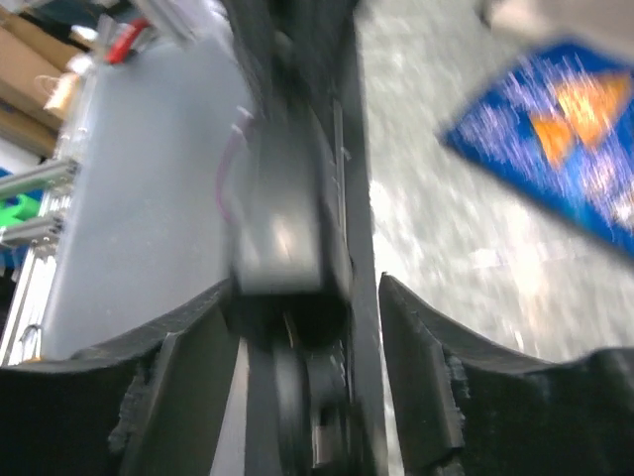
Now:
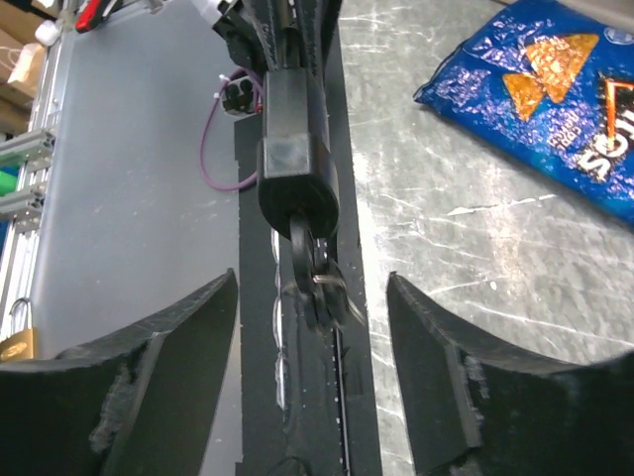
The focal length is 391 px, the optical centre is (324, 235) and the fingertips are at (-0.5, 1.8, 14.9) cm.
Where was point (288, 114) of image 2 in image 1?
[284, 183]
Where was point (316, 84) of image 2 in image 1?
[322, 140]
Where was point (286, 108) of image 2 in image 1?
[282, 175]
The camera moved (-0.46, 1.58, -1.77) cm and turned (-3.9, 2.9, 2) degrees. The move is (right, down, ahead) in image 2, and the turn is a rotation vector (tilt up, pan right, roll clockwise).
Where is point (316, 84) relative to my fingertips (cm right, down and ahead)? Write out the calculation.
In image 1: (322, 140)
Lens distortion: small
Corrected for the turn = (322, 140) rotated by (3.9, -2.9, -2) degrees = (298, 112)
Parallax in y = 112 - 84 = 28 px
Pixels from centre = 112 - 235 = -123 px
Depth = (focal length · move down - pixels from centre · move ahead) / parallax = (391 · 1.58 - (-123) · (-1.77)) / 28 = (617.78 - 217.71) / 28 = 400.07 / 28 = 14.3 cm
Right of the camera = (x - centre x) · depth / focal length = (316 - 324) · 14.3 / 391 = -0.3 cm
Down from the camera = (y - centre y) · depth / focal length = (84 - 235) · 14.3 / 391 = -5.5 cm
From the fingertips = (right, down, depth) - fingertips = (-0.3, -5.5, 14.3) - (-0.5, 1.8, 14.9) = (0.2, -7.3, -0.6) cm
Between the fingers? no
